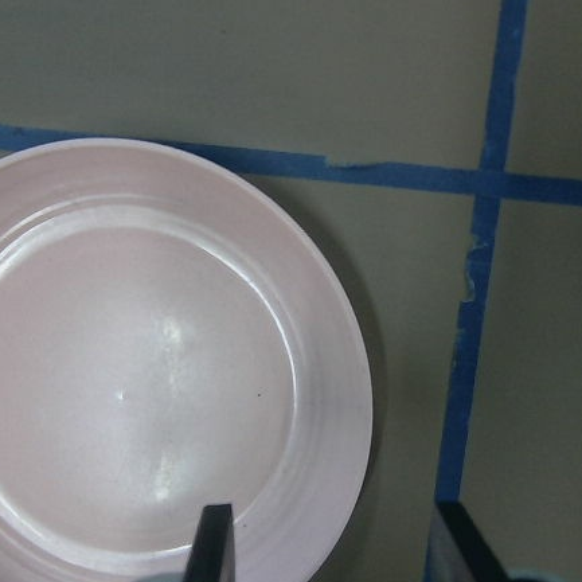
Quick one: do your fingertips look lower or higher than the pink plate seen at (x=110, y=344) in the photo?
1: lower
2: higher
1
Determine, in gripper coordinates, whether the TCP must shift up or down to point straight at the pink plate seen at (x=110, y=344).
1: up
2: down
1
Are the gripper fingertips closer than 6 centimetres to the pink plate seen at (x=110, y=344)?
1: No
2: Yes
1
